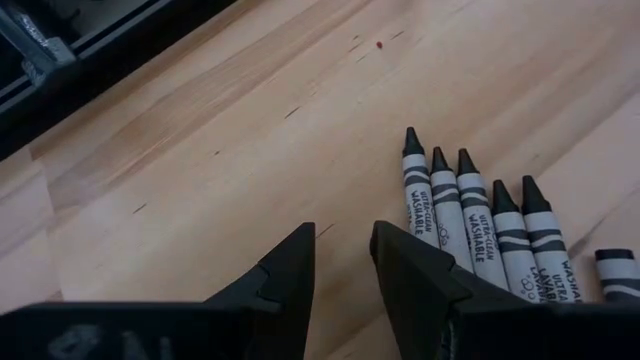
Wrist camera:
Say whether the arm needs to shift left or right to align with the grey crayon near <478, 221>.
The grey crayon near <478, 221>? right.
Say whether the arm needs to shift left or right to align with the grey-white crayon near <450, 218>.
The grey-white crayon near <450, 218>? right.
